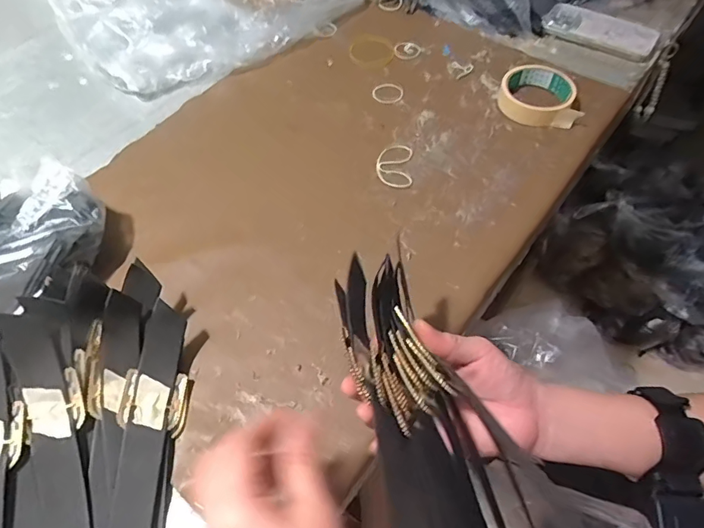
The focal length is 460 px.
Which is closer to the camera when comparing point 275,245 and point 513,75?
point 275,245

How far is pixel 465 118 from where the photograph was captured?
0.599 m

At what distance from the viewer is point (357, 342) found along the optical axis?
34.6cm

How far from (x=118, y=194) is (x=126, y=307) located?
0.195 m

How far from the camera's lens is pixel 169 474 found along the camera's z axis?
0.362 meters

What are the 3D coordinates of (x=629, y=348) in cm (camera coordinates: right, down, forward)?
(69.6, 21.2, 116.1)

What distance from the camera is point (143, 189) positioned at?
0.537 meters

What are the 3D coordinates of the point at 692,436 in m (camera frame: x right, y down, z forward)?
(0.253, 0.128, 0.344)

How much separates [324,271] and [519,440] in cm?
23.7

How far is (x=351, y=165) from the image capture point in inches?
21.90

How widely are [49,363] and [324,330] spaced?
8.75 inches

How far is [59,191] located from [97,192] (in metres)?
0.079

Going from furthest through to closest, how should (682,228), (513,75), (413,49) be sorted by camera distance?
(682,228) > (413,49) > (513,75)

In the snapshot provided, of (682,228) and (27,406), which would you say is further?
(682,228)

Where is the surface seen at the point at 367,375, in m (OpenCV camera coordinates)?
(0.011, 0.080, 0.334)

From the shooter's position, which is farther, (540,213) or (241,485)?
(540,213)

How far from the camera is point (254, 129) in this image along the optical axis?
23.17 inches

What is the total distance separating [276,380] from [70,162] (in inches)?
15.78

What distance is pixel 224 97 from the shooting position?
640mm

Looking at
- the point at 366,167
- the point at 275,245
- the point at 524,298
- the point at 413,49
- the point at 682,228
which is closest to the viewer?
the point at 275,245

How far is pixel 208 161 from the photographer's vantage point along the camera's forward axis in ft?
1.843

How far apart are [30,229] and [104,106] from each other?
26.5 centimetres

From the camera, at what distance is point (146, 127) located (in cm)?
60.9
